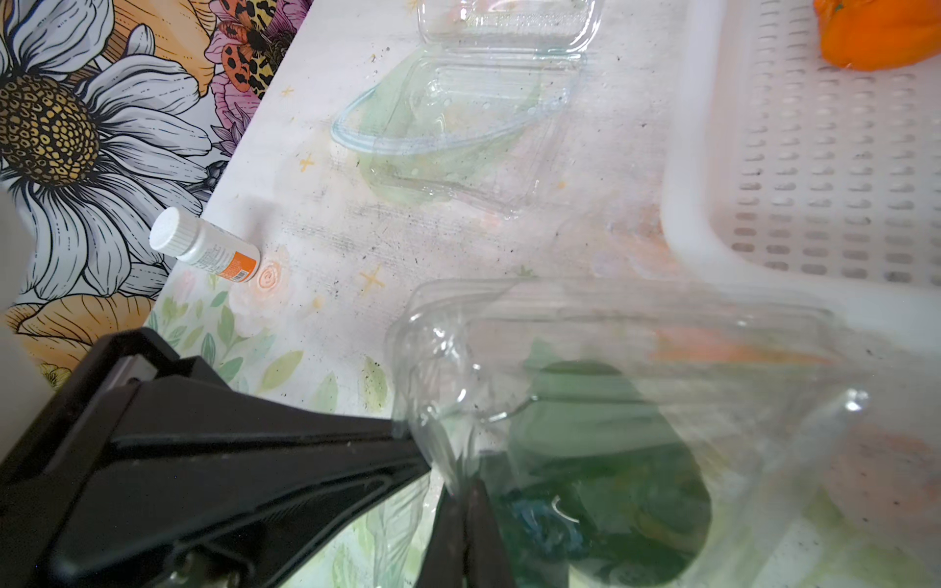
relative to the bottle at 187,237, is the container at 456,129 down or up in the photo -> up
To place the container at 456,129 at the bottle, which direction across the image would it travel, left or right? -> left
